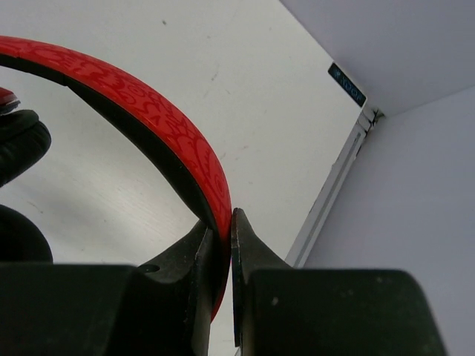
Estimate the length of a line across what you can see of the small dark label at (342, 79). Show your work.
Real size ~ 10.9 cm
Endpoints: (330, 66), (364, 103)
Size in pixels = sqrt((364 - 330)**2 + (103 - 66)**2) = 50 px
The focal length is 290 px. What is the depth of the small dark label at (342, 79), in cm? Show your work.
Distance = focal length * real size / size in pixels = 290 * 10.9 / 50 = 63.2 cm
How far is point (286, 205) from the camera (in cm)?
50.3
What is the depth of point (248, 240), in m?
0.10
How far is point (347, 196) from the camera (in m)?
0.58
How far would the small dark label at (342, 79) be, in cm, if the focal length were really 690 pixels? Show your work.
Distance = focal length * real size / size in pixels = 690 * 10.9 / 50 = 150.4 cm
